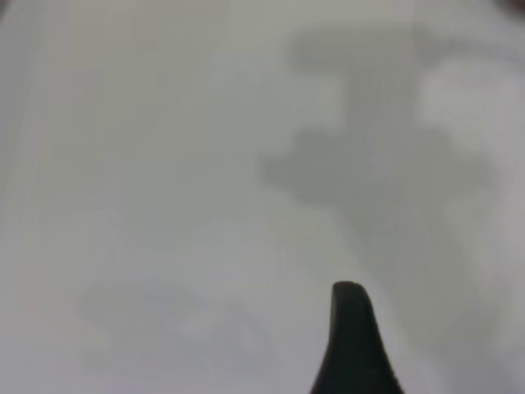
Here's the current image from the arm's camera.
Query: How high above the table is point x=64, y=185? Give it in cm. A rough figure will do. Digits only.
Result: 0
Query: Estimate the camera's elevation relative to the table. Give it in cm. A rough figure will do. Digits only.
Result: 38
